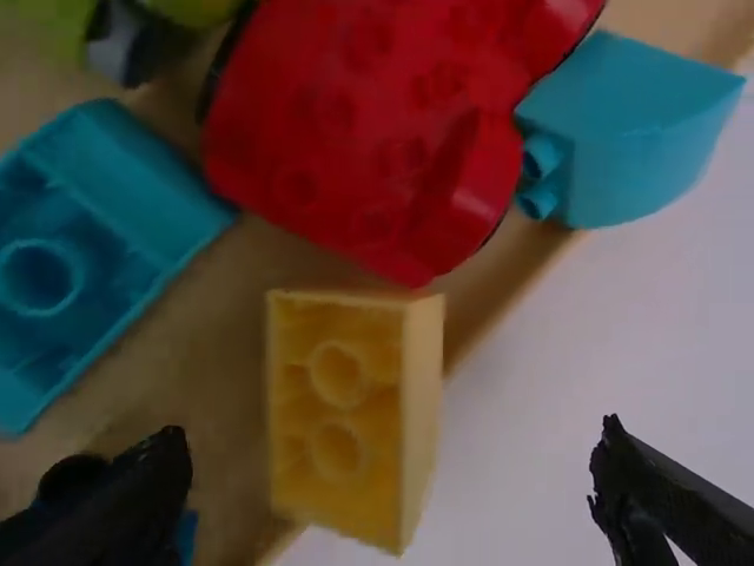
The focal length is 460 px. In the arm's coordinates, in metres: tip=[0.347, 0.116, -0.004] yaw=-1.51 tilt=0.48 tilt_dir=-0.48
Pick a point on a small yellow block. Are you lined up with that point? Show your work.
Small yellow block: at (343, 418)
Spot straight below the gripper: (389, 454)
Offset right in the image ≈ -0.010 m
Offset up in the image ≈ 0.010 m
Image right, in the arm's axes = (cos(yaw), sin(yaw)) = (cos(-1.51), sin(-1.51)) = (0.061, -0.998)
Image up, in the arm's axes = (-sin(yaw), cos(yaw)) = (0.998, 0.061)
Move = offset right × image right + offset up × image up = -0.010 × (0.061, -0.998) + 0.010 × (0.998, 0.061) = (0.009, 0.011) m
Goal = tip + move = (0.347, 0.116) + (0.009, 0.011) = (0.356, 0.127) m
Distance to move = √(0.009² + 0.011²) = 0.014 m
Lined up (within 0.02 m)? 0.014 < 0.02, so yes
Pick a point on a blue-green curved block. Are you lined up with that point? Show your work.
Blue-green curved block: at (648, 131)
Spot straight below the gripper: (389, 454)
Offset right in the image ≈ 0.048 m
Offset up in the image ≈ 0.064 m
Image right, in the arm's axes = (cos(yaw), sin(yaw)) = (cos(-1.51), sin(-1.51)) = (0.061, -0.998)
Image up, in the arm's axes = (-sin(yaw), cos(yaw)) = (0.998, 0.061)
Move = offset right × image right + offset up × image up = 0.048 × (0.061, -0.998) + 0.064 × (0.998, 0.061) = (0.067, -0.044) m
Goal = tip + move = (0.347, 0.116) + (0.067, -0.044) = (0.414, 0.072) m
Distance to move = √(0.067² + (-0.044)²) = 0.080 m
Lined up (within 0.02 m)? 0.080 ≥ 0.02, so no
